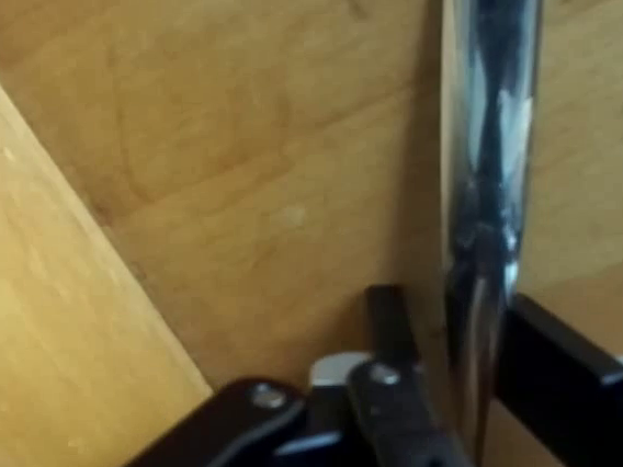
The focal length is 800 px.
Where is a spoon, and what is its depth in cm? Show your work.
Location: (495, 50)
Edge pixels: (441, 146), (527, 151)
Size in the image = √((527 - 441)² + (151 - 146)²) = 86 px
Actual size ≈ 1.4 cm
Depth = focal length · actual size / size in the image = 800 · 1.4 / 86 = 13.0 cm
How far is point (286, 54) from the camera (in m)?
0.147
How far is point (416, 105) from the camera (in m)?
0.147
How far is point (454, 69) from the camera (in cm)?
13.2
